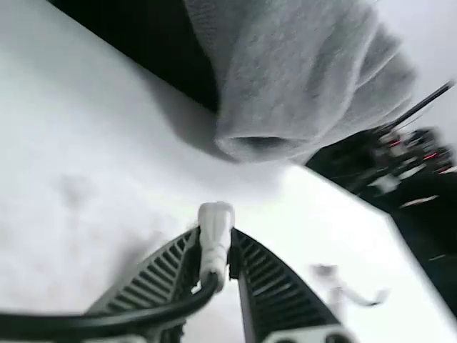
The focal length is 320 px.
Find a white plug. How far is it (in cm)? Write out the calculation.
Location: (216, 216)
Edges: (201, 247), (229, 247)
Span in pixels = 229 - 201 = 28 px
Actual span: about 1.1 cm
Depth = focal length * actual span / span in pixels = 320 * 1.1 / 28 = 12.6 cm
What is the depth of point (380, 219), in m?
0.70
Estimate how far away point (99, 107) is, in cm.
32.2
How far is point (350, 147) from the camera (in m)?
2.46
